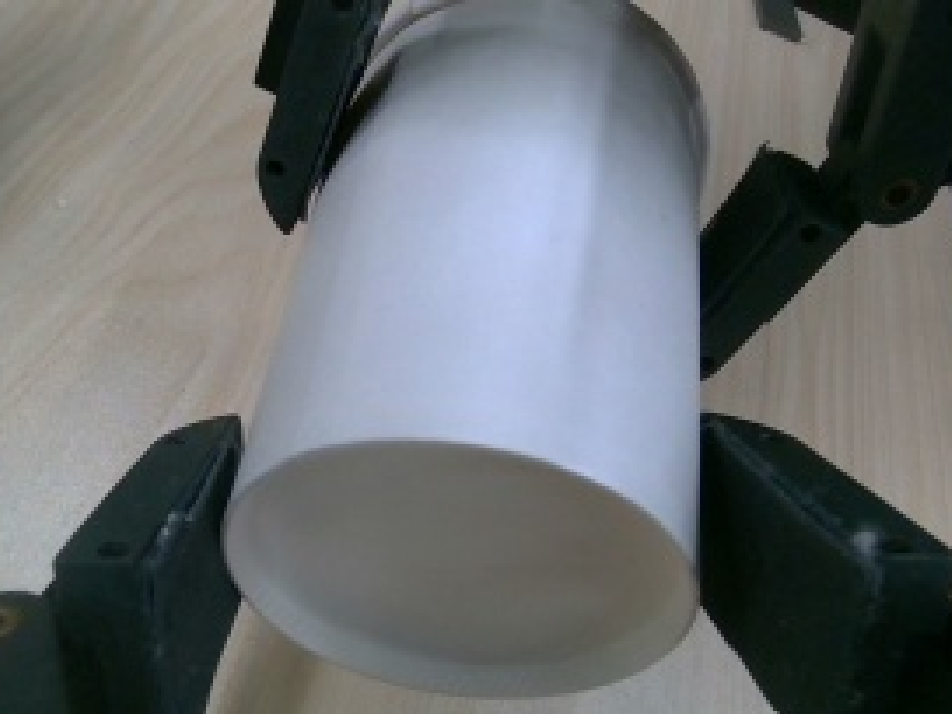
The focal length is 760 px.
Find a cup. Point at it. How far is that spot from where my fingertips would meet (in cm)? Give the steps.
Where the fingertips would meet: at (460, 470), depth ≈ 11.4 cm
Cup: at (495, 316), depth ≈ 7.2 cm
Ahead = object depth - fingertip depth = 7.2 - 11.4 = -4.2 cm
Right of the fingertips ≈ 0.0 cm
Down from the fingertips ≈ -1.7 cm
Straight-line distance = √(ahead² + right² + down²) = √((-4.2)² + 0.0² + (-1.7)²) = 4.5 cm
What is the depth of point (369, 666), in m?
0.087
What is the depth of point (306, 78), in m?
0.106
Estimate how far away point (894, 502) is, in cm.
21.4
